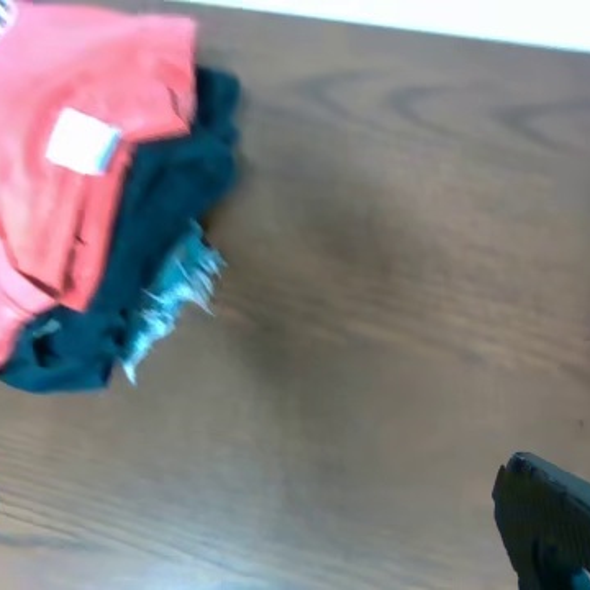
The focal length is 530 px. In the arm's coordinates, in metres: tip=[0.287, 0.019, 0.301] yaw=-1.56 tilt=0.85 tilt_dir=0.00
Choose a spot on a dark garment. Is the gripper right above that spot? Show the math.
Dark garment: at (182, 171)
Spot straight below the gripper: (241, 510)
Error right in the image ≈ -0.044 m
Error up in the image ≈ 0.216 m
Image right, in the arm's axes = (cos(yaw), sin(yaw)) = (cos(-1.56), sin(-1.56)) = (0.011, -1.000)
Image up, in the arm's axes = (-sin(yaw), cos(yaw)) = (1.000, 0.011)
Move = error right · image right + error up · image up = -0.044 · (0.011, -1.000) + 0.216 · (1.000, 0.011) = (0.216, 0.046) m
Target = tip + move = (0.287, 0.019) + (0.216, 0.046) = (0.503, 0.065) m
Distance to move = √(0.216² + 0.046²) = 0.221 m
Lined up (within 0.02 m)? 0.221 ≥ 0.02, so no
